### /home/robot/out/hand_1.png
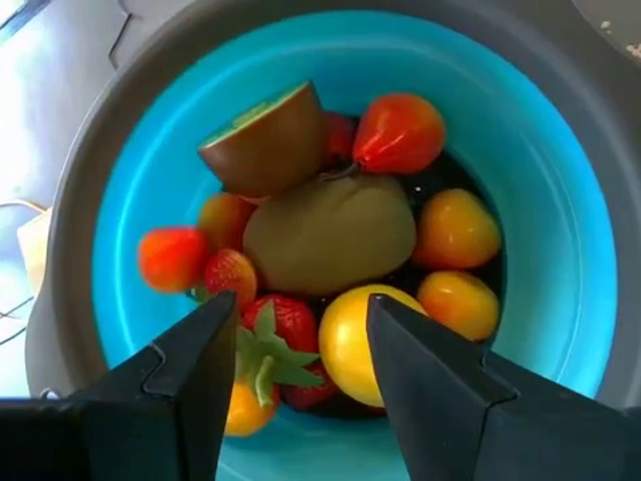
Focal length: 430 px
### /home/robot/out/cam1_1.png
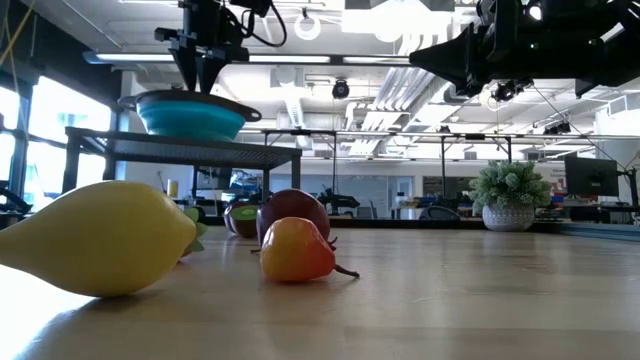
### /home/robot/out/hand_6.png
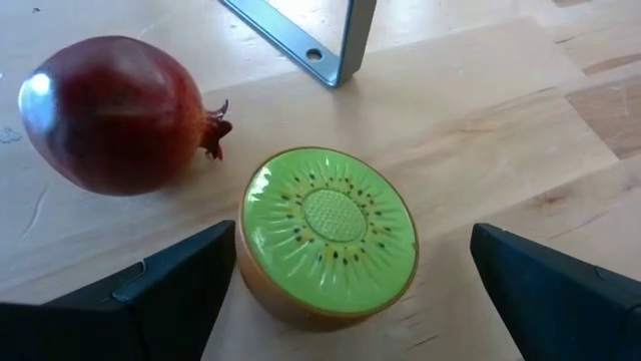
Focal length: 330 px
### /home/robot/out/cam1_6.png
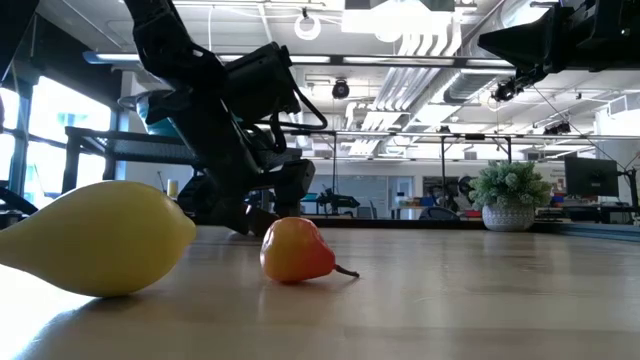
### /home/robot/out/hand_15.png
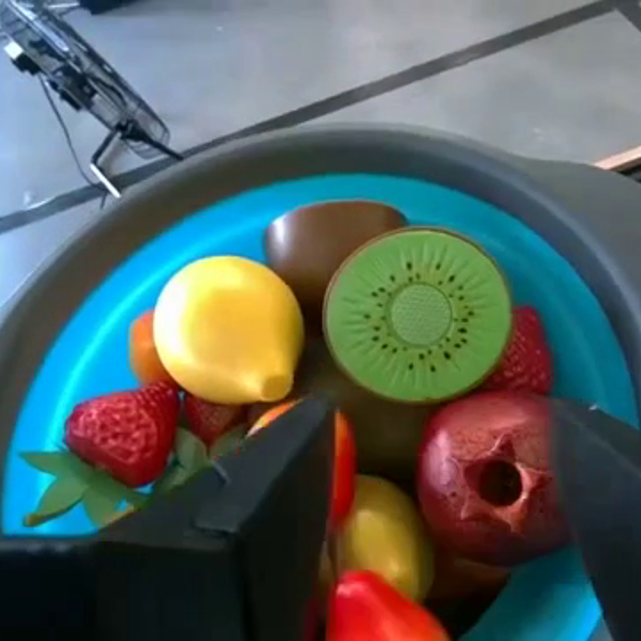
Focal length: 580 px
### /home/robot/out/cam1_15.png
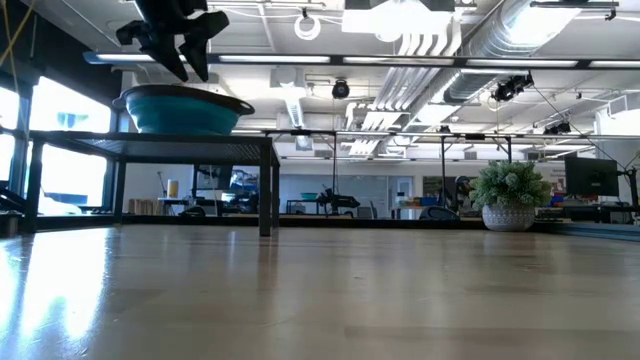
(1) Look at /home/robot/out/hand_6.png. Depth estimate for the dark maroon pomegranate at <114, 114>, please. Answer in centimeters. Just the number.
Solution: 8.3
